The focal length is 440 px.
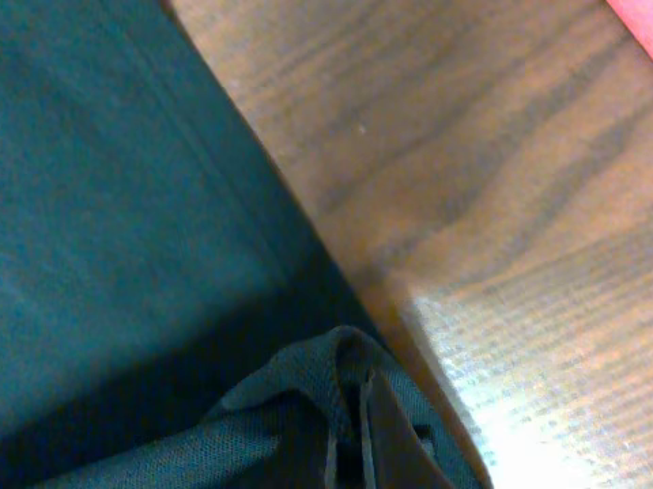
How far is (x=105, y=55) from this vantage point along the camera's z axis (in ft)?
0.48

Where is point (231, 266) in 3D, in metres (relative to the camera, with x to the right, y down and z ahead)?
(-0.031, 0.007, 0.146)

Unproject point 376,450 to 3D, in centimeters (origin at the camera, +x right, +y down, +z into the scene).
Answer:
(0.7, 3.0, 6.4)

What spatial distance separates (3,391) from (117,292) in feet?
0.20

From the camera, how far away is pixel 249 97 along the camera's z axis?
14.2cm

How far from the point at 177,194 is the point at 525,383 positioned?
12.6 cm

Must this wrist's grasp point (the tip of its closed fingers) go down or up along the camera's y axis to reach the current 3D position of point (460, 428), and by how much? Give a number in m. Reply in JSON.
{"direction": "down", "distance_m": 0.024}

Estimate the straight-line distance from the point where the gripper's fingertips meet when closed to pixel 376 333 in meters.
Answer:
0.05

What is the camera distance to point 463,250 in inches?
5.26

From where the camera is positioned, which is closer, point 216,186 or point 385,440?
point 385,440

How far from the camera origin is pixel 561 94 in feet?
0.41

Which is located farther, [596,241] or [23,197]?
[23,197]

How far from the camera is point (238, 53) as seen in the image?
0.14 meters

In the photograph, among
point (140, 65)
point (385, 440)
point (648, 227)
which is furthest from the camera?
point (140, 65)

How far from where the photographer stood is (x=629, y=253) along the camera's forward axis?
0.12 m

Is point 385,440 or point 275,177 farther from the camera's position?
point 275,177

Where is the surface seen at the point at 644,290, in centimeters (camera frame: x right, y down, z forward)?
(9.3, 1.3, 12.4)

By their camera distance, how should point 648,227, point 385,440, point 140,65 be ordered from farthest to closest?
point 140,65
point 648,227
point 385,440

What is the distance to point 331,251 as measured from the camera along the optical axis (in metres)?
0.14

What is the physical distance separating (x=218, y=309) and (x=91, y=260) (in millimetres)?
47

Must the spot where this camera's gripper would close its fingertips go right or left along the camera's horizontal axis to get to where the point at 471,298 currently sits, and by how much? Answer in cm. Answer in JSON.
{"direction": "right", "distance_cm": 4.0}

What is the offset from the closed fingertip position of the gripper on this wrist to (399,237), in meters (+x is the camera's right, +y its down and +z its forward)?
(0.019, -0.037, 0.042)

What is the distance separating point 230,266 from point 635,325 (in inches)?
4.95

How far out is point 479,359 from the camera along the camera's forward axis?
0.444 feet

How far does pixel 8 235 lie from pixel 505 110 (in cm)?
17.0

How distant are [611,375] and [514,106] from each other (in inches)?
3.38

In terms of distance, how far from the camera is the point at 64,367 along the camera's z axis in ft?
0.53
